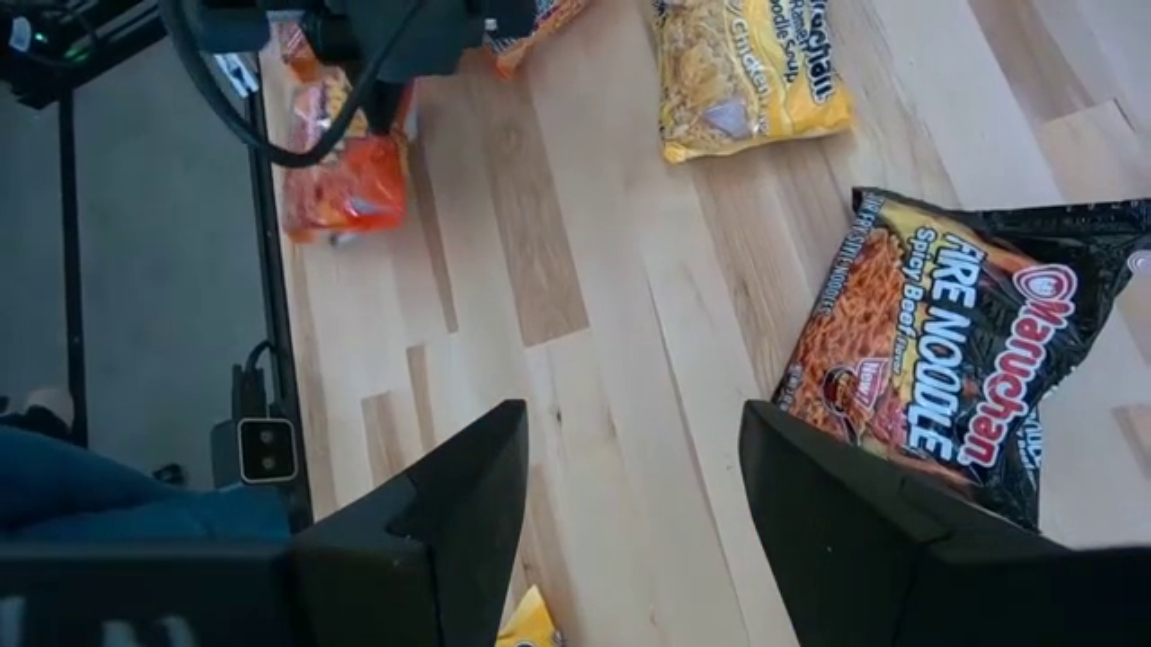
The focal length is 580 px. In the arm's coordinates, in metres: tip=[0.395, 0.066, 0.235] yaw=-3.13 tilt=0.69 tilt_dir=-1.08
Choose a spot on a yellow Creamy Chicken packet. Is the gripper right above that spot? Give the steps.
Yellow Creamy Chicken packet: at (752, 88)
Where the gripper would land: (752, 456)
Gap right in the image ~ 0.016 m
Gap up in the image ~ 0.203 m
Image right, in the arm's axes = (cos(yaw), sin(yaw)) = (cos(-3.13), sin(-3.13)) = (-1.000, -0.012)
Image up, in the arm's axes = (-sin(yaw), cos(yaw)) = (0.012, -1.000)
Move = gap right * image right + gap up * image up = 0.016 * (-1.000, -0.012) + 0.203 * (0.012, -1.000) = (-0.014, -0.203) m
Goal = tip + move = (0.395, 0.066) + (-0.014, -0.203) = (0.381, -0.137) m
Distance to move = sqrt((-0.014)**2 + (-0.203)**2) = 0.203 m
Lined up (within 0.02 m)? 0.203 >= 0.02, so no
